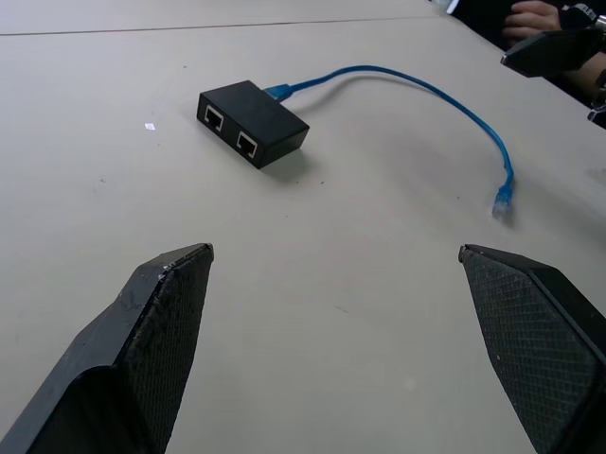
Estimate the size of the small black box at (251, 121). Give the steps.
Physical size: about 6.0 cm
Edge pixels: (211, 89), (289, 151)
Apparent size = sqrt((289 - 211)^2 + (151 - 89)^2) = 100 px
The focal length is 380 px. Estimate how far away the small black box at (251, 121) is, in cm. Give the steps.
Depth = focal length * physical size / apparent size = 380 * 6.0 / 100 = 22.8 cm
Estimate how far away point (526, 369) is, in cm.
7.1
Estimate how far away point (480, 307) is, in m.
0.09
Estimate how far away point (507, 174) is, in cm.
33.0
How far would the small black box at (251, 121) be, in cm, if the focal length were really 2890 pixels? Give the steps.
Depth = focal length * physical size / apparent size = 2890 * 6.0 / 100 = 173.4 cm
